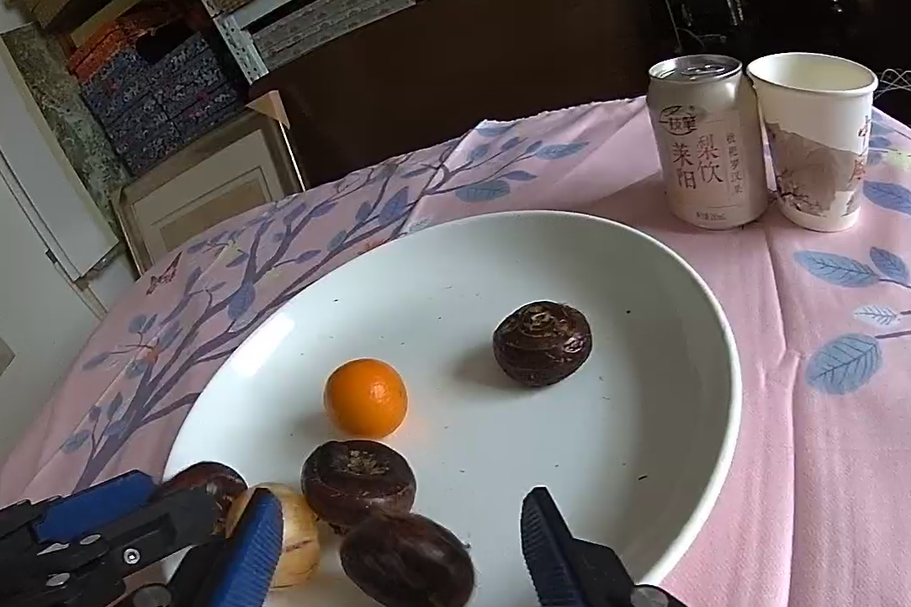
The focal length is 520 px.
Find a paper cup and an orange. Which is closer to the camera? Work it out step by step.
Paper cup: at (813, 140), depth ≈ 17.3 cm
Orange: at (365, 397), depth ≈ 21.6 cm
Depths: 17.3 < 21.6
Closer to the camera: paper cup
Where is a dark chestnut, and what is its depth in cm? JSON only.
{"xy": [407, 569], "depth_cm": 13.6}
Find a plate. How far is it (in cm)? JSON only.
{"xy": [569, 266], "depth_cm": 25.3}
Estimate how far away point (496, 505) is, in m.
0.185
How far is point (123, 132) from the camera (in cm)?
131.5
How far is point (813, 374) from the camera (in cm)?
15.9
